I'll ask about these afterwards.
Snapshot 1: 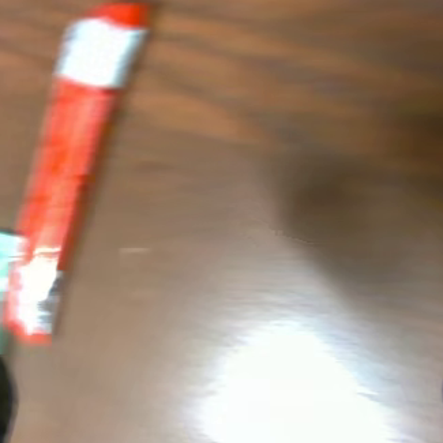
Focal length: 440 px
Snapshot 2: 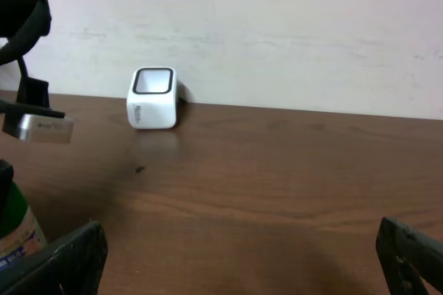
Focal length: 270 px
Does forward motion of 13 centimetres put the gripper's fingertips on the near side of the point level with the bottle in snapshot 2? No.
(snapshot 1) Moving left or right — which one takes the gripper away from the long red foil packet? Right.
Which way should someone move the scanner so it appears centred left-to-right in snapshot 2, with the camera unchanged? Right.
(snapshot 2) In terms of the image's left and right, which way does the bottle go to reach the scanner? Right.
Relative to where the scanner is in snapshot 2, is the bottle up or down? Down.
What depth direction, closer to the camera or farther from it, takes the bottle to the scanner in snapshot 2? Farther.
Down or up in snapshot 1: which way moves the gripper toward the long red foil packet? Up.
